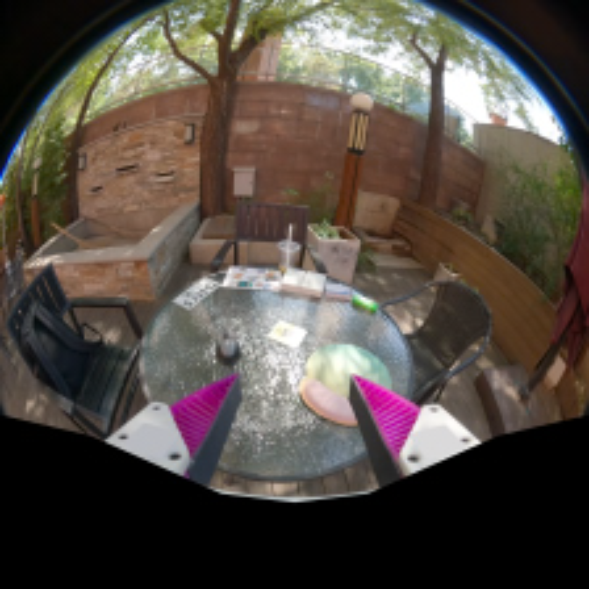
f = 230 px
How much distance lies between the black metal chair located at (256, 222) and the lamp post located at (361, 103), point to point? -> I get 1799 mm.
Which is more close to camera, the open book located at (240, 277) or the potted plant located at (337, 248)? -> The open book is closer.
